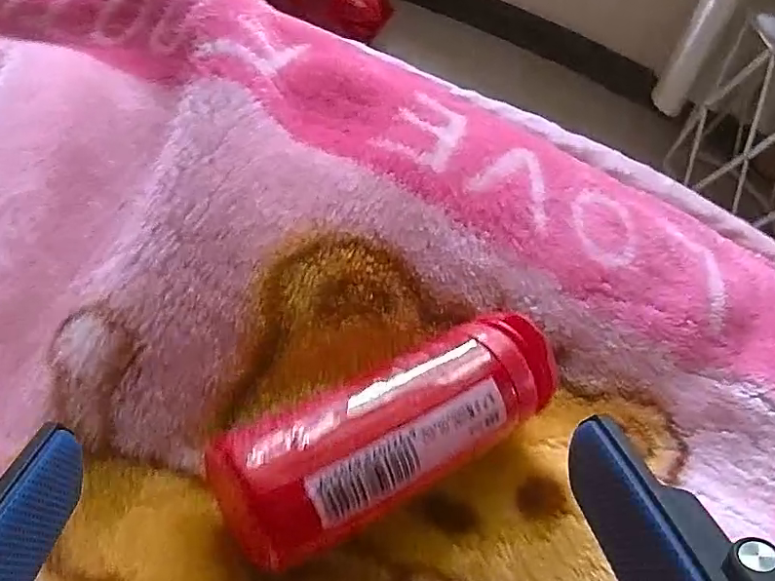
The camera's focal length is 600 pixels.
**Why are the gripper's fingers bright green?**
They aren't green; the gripper's fingers are blue and black.

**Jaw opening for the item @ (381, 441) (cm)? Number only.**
3.1

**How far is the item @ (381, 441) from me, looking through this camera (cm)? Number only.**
13.1

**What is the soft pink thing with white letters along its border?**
It is a fuzzy pink blanket.

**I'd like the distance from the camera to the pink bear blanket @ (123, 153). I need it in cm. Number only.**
19.0

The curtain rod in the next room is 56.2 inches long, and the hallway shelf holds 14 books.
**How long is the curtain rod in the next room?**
56.2 inches

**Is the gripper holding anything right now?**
No, the gripper's jaws are open and not holding anything.

